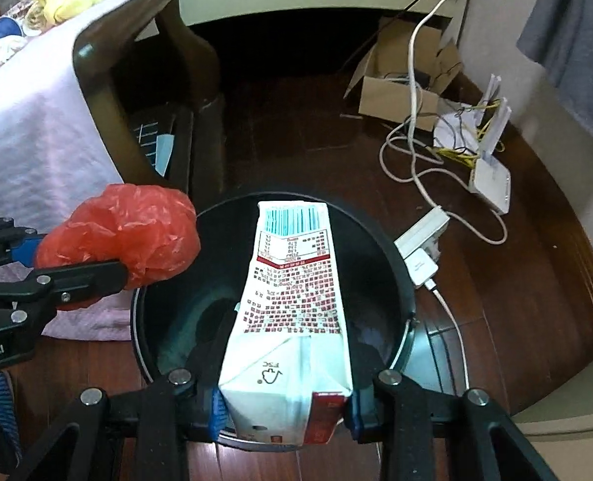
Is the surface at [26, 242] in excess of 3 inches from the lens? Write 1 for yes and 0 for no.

1

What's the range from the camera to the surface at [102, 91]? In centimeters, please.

Depth: 13.9 centimeters.

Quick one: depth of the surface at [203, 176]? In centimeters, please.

53.4 centimeters or so.

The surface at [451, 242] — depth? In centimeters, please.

About 53.5 centimeters from the camera.

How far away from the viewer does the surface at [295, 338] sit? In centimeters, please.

8.7 centimeters or so.

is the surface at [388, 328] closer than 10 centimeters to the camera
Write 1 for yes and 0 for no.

0

